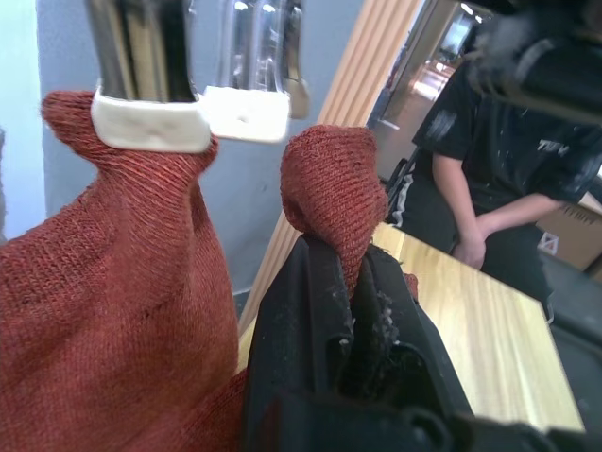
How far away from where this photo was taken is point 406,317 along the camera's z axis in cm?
6.7

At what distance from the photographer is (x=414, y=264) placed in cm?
45.1

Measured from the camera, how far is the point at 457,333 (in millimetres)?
360

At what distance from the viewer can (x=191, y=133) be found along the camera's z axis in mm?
74

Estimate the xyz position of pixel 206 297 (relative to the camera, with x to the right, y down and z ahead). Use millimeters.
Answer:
(-23, 17, 91)

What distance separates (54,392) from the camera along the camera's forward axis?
0.082m

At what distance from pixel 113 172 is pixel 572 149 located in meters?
1.102

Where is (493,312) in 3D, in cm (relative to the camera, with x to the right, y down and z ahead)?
(20.7, 9.3, 39.5)

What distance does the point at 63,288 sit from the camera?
7.8 cm

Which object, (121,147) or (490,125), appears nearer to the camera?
(121,147)

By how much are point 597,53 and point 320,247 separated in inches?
2.62

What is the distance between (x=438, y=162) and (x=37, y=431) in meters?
0.999

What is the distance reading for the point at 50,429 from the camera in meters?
0.083

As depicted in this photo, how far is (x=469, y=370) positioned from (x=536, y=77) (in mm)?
309

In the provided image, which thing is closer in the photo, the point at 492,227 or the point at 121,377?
the point at 121,377

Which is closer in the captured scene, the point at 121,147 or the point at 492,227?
the point at 121,147

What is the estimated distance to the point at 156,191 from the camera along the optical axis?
0.244 ft

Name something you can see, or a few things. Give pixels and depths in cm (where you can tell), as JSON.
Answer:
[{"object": "open metal clip", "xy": [249, 113]}, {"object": "rust-red sock", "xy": [112, 282], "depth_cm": 8.1}]
